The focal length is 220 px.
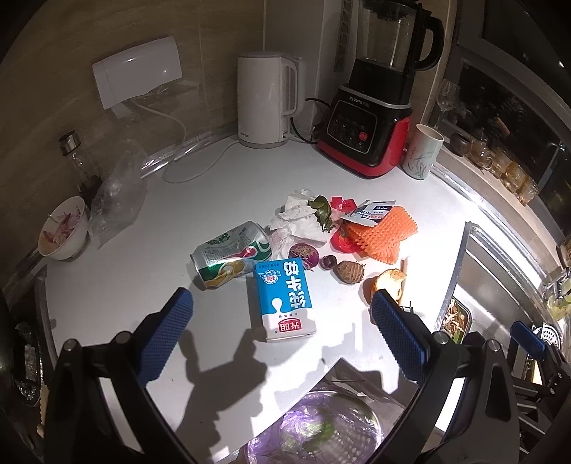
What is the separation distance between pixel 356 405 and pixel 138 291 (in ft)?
1.49

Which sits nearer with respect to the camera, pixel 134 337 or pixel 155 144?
pixel 134 337

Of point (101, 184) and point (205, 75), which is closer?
point (101, 184)

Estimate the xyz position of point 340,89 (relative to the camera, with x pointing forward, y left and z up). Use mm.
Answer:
(425, -139, 337)

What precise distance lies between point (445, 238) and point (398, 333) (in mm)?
442

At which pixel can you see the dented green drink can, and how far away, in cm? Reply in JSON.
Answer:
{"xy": [230, 252], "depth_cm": 28.8}

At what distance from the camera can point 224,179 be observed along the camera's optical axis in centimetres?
47.3

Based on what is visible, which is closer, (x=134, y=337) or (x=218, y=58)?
(x=134, y=337)

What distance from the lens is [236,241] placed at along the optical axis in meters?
0.31

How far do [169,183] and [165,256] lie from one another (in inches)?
8.10

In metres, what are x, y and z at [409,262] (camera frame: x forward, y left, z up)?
(0.350, -0.233, -0.056)

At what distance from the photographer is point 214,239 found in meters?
0.32

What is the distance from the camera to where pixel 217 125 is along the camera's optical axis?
22.19 inches

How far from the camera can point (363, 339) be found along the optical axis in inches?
10.64

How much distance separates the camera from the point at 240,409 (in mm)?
207

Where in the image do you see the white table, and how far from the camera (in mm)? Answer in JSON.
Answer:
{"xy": [142, 271], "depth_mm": 321}

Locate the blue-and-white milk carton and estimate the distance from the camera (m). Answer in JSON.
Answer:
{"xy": [284, 299], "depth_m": 0.264}

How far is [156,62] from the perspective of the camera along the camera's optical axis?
0.29 meters

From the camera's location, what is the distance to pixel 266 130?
20.33 inches

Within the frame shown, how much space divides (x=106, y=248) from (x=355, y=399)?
1.909 ft
